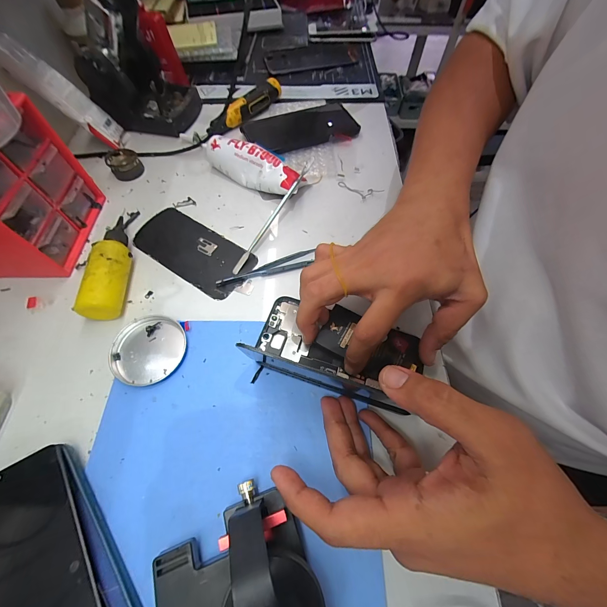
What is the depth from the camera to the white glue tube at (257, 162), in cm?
35.7
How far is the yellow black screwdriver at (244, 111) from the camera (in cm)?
41.8
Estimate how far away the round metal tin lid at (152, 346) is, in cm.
25.3
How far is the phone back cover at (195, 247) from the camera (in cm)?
31.7
